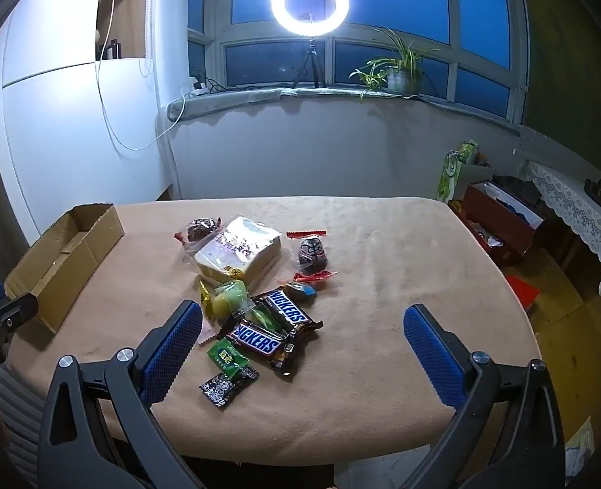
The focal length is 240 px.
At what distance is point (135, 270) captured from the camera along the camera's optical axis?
0.998 feet

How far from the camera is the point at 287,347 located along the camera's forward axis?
211 millimetres

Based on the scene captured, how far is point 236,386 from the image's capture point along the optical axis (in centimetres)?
18.6

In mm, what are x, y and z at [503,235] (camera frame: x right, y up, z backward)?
(662, 22, -592)

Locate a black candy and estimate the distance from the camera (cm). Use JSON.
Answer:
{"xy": [228, 386], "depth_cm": 18.3}

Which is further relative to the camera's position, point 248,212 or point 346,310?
point 248,212

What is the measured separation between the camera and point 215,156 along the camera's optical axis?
2.650 feet

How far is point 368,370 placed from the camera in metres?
0.203

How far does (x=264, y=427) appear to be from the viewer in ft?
0.527

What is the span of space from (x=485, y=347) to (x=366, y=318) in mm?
151

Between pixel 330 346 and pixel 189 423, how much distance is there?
156 mm

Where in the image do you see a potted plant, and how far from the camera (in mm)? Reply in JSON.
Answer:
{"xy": [399, 69], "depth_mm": 612}

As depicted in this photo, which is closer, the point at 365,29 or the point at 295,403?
the point at 295,403

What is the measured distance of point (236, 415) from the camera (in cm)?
16.8

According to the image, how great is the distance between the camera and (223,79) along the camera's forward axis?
1.225m

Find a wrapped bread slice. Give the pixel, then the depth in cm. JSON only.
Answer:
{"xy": [240, 251], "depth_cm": 29.2}

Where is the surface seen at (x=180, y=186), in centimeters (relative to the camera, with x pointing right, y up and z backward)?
(-48.3, 22.8, -87.9)

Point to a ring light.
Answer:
(309,8)

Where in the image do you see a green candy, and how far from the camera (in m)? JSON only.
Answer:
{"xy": [226, 357], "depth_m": 0.201}

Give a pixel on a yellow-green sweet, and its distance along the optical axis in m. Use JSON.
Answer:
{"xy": [230, 298], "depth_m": 0.234}

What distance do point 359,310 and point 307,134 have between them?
67.6cm

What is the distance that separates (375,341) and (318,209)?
0.265m

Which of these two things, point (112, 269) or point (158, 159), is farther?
point (158, 159)
